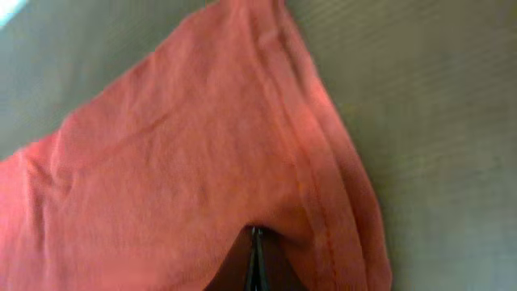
Input: To get my fingers lined up with the orange-red cloth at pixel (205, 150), which way and how far do I move sideways?
Output: left by 2.2 centimetres
Input: If we only count the gripper's forward direction, how far is the orange-red cloth from the fingertips?
Output: 2.9 centimetres
Input: Would the jaws have to travel up or down in the wrist-cam image to be aimed directly at the orange-red cloth?
Output: up
